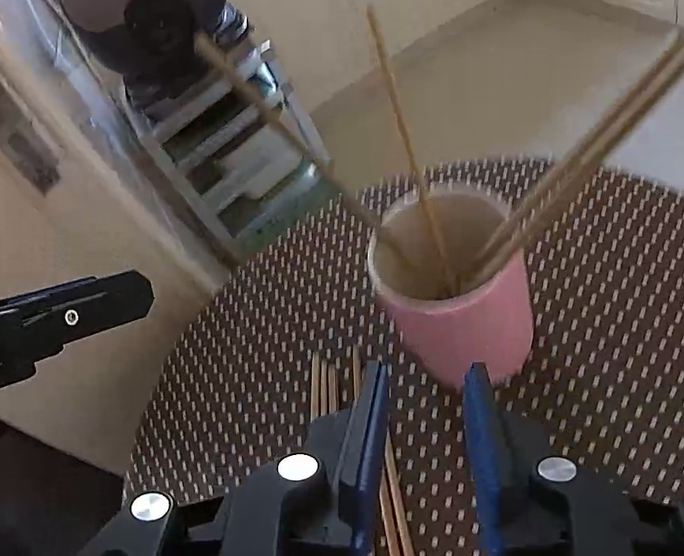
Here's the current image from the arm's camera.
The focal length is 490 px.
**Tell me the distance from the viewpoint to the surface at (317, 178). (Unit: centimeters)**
Somewhere near 107.2 cm.

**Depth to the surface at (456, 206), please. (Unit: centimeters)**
Around 26.1 cm.

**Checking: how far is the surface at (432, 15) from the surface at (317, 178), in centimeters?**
About 111.9 cm apart.

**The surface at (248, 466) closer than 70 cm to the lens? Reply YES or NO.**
YES

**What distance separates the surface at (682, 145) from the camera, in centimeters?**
Somewhere near 109.7 cm.

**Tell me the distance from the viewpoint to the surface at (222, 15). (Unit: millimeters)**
I'd estimate 795 mm.

